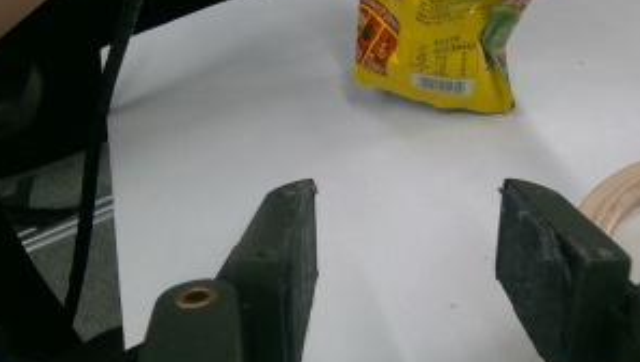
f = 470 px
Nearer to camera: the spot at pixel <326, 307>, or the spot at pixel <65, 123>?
Looks like the spot at pixel <326, 307>.
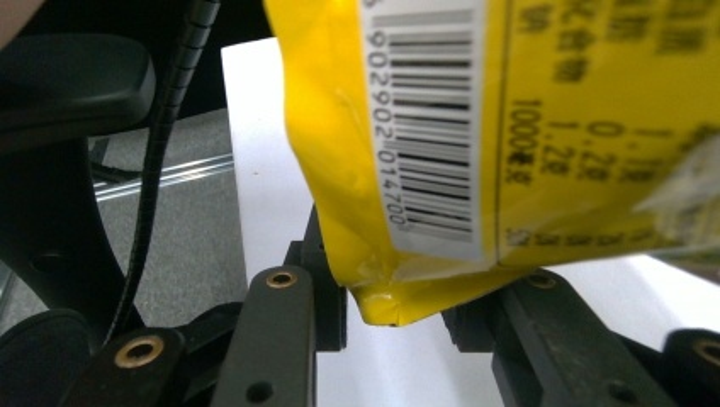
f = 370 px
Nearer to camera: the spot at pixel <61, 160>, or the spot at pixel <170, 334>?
Looks like the spot at pixel <170, 334>.
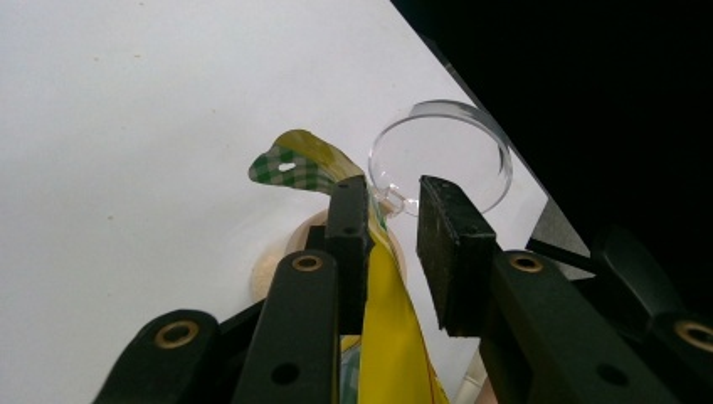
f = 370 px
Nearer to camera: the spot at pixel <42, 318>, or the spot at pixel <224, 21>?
Looks like the spot at pixel <42, 318>.
